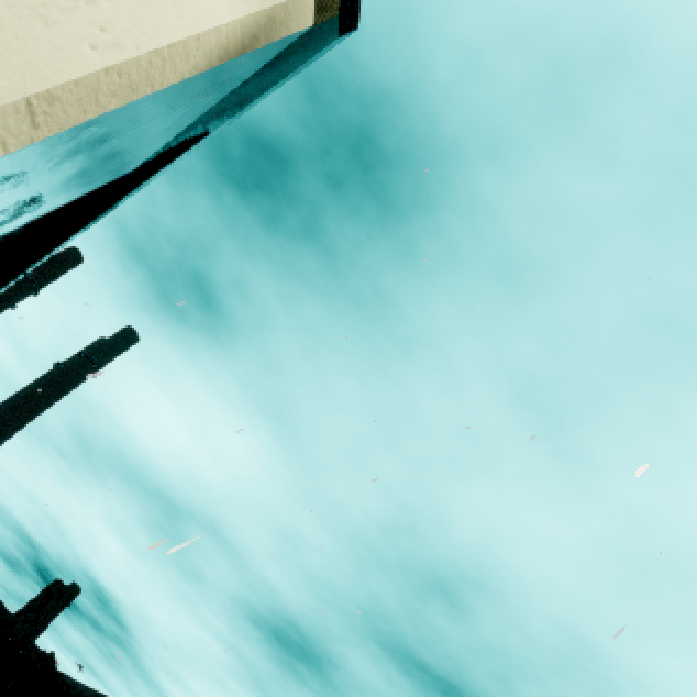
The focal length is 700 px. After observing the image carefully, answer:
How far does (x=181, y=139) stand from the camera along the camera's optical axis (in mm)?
1844

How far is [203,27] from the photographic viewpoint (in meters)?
1.14

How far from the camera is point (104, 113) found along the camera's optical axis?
1.07 m

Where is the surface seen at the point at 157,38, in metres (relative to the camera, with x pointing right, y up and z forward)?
(-0.30, 0.50, 1.08)

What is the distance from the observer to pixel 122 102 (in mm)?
1085

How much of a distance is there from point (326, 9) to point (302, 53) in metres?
0.13

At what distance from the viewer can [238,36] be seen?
1210 millimetres

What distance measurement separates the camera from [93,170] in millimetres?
1611

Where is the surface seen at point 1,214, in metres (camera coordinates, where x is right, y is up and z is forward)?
(-0.71, 0.29, 1.47)

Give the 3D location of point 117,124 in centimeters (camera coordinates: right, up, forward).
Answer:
(-40, 40, 122)

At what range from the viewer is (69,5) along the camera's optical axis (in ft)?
3.29

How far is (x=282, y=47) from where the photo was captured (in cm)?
142

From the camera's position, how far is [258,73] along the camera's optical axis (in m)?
1.53

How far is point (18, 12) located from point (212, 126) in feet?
2.61

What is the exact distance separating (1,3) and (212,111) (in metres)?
0.78
